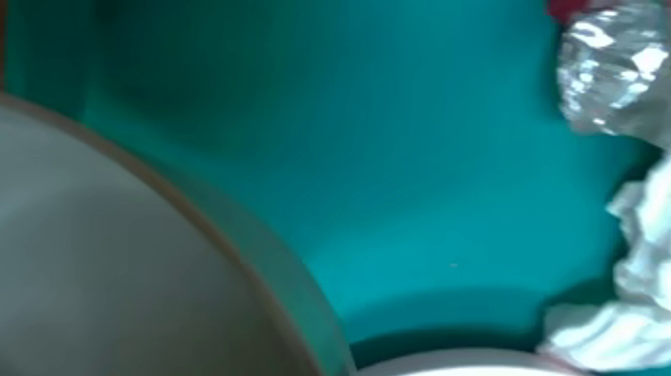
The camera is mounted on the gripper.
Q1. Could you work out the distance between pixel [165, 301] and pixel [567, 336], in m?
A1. ~0.137 m

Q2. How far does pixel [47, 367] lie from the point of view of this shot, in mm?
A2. ~123 mm

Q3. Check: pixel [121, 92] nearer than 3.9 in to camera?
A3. nope

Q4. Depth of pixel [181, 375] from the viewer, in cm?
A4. ~11.8 cm

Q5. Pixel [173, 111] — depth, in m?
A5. ~0.186 m

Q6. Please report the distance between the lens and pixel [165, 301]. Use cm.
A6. ~11.6 cm

